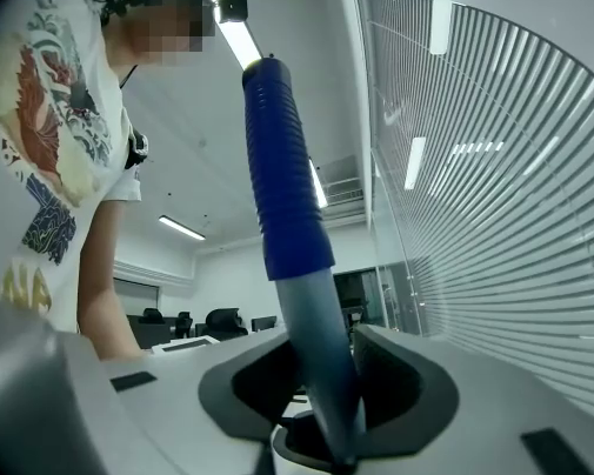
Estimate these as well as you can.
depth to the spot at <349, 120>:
2.5 meters.
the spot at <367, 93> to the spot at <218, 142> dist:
2.5 meters.
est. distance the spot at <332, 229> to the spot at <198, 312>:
4.4 meters.
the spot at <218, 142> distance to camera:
2.7 meters.
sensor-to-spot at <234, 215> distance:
4.5 meters.
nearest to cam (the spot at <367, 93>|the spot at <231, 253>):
The spot at <367, 93>.
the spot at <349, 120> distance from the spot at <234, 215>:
3.4 meters.
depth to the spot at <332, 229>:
4.1 meters.
